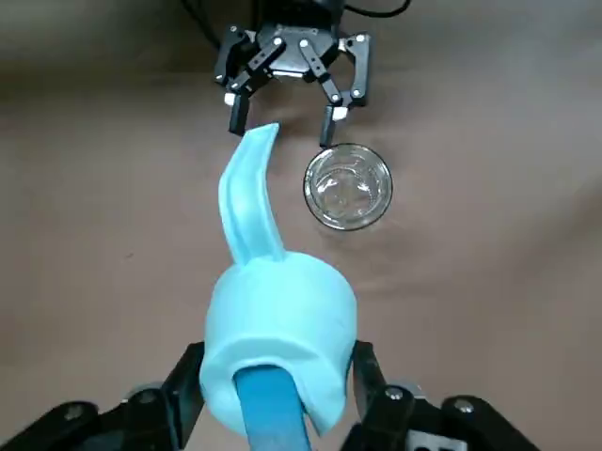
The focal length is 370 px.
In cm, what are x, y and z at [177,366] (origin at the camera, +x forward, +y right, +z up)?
(12.7, -4.4, -4.9)

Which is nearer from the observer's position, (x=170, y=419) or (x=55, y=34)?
(x=170, y=419)

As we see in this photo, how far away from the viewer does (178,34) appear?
0.44 meters

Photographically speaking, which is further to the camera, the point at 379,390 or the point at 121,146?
the point at 121,146

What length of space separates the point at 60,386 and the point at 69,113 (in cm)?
34.3

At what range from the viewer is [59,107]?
0.45 m

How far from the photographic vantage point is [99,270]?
0.45m

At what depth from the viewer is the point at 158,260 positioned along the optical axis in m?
0.44

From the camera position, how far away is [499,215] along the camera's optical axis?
410 mm

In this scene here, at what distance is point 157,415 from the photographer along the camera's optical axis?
0.10 m

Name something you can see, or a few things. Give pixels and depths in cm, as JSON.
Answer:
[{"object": "lid", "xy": [278, 324], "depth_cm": 12.5}]

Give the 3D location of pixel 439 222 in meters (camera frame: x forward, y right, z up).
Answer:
(0.416, 0.157, 0.006)

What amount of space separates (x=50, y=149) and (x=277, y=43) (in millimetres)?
330

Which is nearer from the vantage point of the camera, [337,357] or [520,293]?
[337,357]

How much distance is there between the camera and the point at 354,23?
42.6 centimetres

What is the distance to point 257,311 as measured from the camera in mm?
129

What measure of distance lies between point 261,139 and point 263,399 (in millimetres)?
113

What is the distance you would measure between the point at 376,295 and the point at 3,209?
0.48 metres
